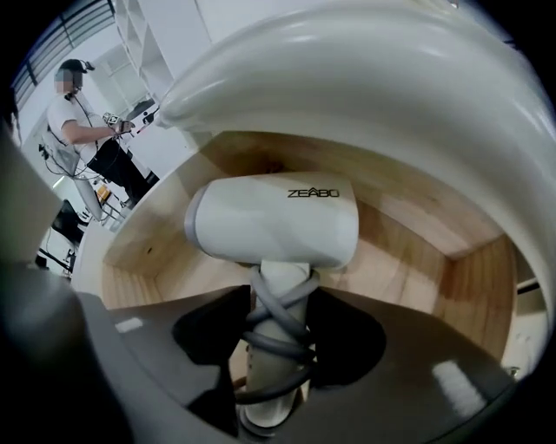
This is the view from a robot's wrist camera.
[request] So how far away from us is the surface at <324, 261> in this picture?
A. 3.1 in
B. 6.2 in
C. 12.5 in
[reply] A
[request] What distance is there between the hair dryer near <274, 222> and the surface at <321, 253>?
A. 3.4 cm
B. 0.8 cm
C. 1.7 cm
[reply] A
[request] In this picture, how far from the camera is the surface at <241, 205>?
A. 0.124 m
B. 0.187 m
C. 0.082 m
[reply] C
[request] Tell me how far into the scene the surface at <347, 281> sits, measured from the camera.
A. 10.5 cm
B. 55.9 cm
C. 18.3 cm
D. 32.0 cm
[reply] A
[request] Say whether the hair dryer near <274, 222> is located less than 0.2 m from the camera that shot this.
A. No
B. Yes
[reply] B
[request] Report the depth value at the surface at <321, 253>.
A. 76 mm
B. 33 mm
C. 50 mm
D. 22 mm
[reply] A
